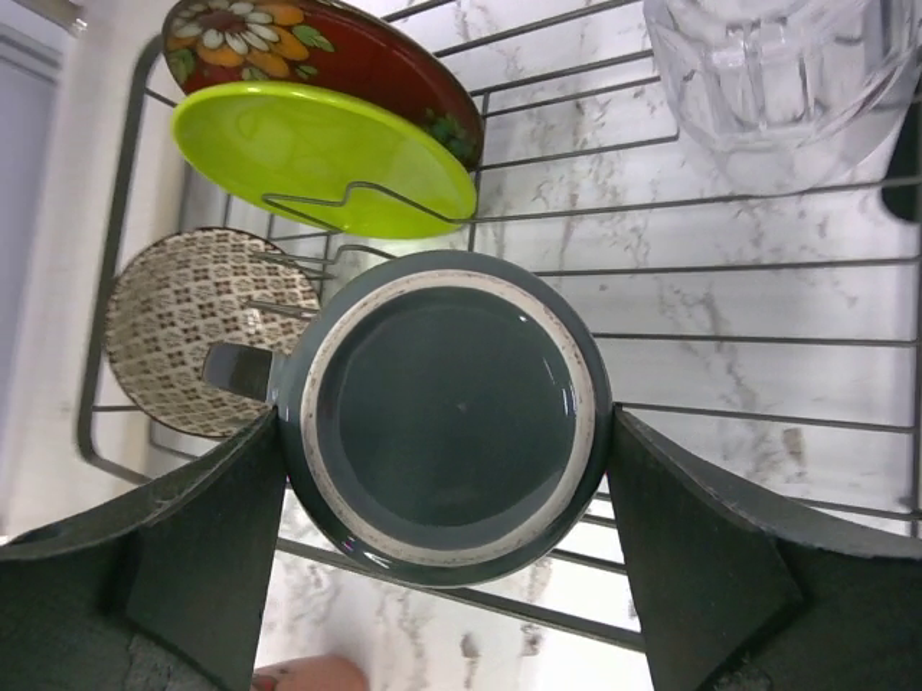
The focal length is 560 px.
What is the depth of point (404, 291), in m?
0.14
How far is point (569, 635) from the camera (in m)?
0.27
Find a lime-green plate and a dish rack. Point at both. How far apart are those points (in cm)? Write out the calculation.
Lime-green plate: pixel (277, 137), depth ~ 24.9 cm
Dish rack: pixel (623, 637), depth ~ 25.2 cm
Difference across the image ~ 27.2 cm
Depth difference = 25.2 - 24.9 = 0.3 cm
Total distance = sqrt(difference across the image**2 + depth difference**2) = sqrt(27.2**2 + 0.3**2) = 27.2 cm
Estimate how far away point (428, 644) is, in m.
0.31
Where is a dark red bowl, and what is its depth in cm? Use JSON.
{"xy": [324, 43], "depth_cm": 24.6}
